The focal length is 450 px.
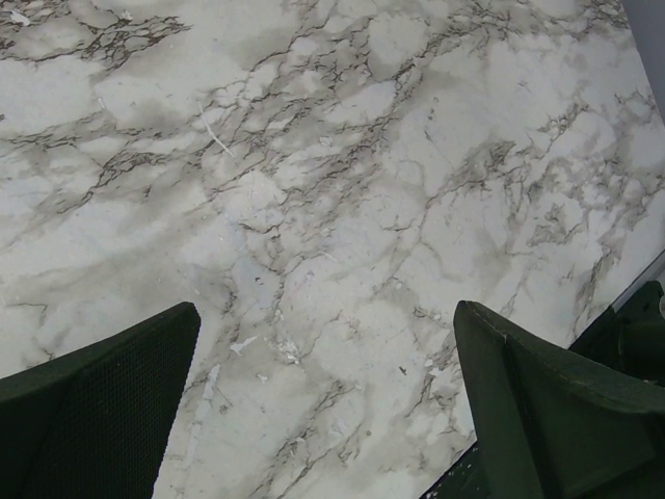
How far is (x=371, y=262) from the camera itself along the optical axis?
1.126 feet

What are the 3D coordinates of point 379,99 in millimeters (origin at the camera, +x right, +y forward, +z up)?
(39, 363, 121)

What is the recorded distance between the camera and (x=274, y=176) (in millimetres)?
314

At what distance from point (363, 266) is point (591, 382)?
0.858 ft

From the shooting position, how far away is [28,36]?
0.25m

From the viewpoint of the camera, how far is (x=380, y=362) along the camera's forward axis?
338 millimetres

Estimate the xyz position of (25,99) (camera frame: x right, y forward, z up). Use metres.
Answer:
(-0.167, 0.250, 0.082)

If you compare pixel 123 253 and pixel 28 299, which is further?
pixel 123 253

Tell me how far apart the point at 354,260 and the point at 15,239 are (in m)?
0.21

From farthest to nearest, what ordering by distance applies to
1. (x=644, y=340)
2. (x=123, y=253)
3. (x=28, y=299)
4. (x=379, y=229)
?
(x=644, y=340) → (x=379, y=229) → (x=123, y=253) → (x=28, y=299)

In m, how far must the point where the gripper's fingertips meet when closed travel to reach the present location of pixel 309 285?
0.17

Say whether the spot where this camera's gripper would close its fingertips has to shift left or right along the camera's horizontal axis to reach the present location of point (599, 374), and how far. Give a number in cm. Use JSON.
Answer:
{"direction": "right", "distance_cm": 5.4}

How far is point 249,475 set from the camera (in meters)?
0.28

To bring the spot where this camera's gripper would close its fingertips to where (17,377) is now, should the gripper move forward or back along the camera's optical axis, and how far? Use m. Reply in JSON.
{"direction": "back", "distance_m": 0.062}

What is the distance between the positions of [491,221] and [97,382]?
1.235ft

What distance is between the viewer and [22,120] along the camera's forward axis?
24.8 cm

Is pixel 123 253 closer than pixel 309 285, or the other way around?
pixel 123 253

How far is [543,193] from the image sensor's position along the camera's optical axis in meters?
0.45

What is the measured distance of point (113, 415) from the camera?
95 millimetres

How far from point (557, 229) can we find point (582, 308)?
8.7 cm

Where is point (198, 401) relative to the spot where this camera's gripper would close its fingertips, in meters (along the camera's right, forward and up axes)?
(-0.079, 0.126, -0.072)

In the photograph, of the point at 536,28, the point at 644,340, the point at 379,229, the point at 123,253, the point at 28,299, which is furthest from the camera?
the point at 536,28

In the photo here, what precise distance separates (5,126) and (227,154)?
4.68 inches

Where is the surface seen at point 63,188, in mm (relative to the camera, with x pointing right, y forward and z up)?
(-149, 254, 34)

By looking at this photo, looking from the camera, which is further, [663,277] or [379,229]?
[663,277]

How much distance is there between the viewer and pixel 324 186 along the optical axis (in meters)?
0.33

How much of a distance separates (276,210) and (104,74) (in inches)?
5.14
